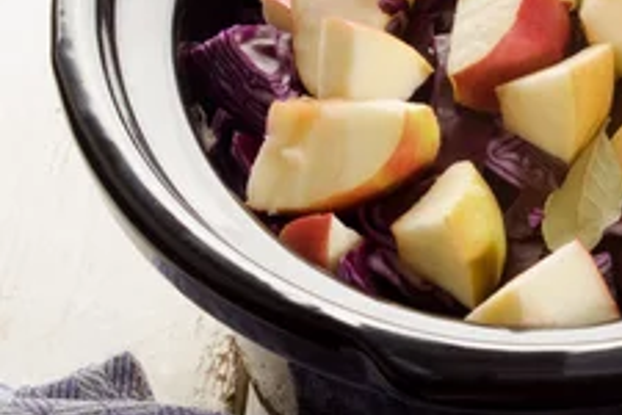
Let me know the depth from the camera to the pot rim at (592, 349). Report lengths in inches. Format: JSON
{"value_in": 32.2}
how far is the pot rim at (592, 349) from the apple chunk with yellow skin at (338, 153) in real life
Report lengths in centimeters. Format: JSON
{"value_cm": 11.4}
